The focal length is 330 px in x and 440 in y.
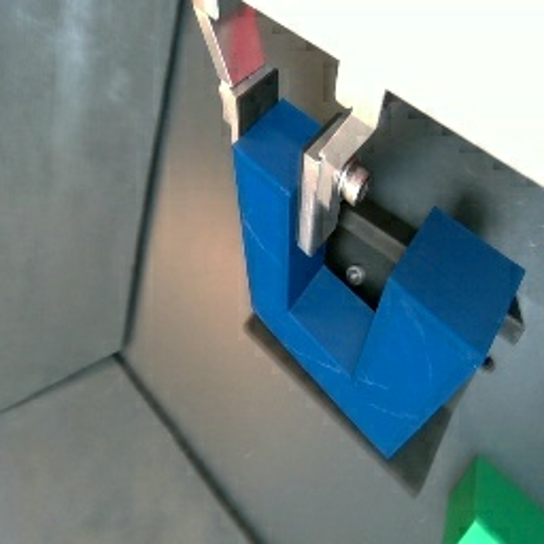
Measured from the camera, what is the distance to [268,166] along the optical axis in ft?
0.410

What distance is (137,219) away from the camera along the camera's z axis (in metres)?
0.307

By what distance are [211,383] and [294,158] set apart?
20.8 cm

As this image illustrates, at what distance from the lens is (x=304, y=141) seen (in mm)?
130

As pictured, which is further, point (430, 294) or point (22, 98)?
point (22, 98)

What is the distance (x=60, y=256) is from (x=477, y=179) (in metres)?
0.333

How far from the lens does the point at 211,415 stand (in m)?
0.299

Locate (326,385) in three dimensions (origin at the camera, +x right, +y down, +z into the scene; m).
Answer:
(0.033, 0.047, 0.183)

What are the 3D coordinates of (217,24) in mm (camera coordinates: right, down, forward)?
(-17, -65, 116)

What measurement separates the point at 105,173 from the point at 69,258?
7.4 centimetres

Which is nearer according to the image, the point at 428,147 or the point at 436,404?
the point at 436,404

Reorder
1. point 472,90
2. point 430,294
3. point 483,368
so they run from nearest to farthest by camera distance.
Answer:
point 472,90, point 430,294, point 483,368

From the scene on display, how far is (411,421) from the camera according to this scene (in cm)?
13.5

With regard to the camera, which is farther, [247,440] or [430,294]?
[247,440]

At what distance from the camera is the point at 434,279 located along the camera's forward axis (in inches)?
3.98

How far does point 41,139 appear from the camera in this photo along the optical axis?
27.3 centimetres

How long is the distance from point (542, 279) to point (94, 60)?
12.36 inches

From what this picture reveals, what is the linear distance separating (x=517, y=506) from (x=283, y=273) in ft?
0.480

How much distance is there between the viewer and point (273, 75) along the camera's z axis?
0.131m

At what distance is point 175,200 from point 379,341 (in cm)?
21.7

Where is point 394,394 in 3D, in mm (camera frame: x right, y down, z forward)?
(52, 38, 135)

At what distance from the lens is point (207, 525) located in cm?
28.9

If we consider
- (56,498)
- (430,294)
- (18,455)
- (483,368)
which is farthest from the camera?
(18,455)
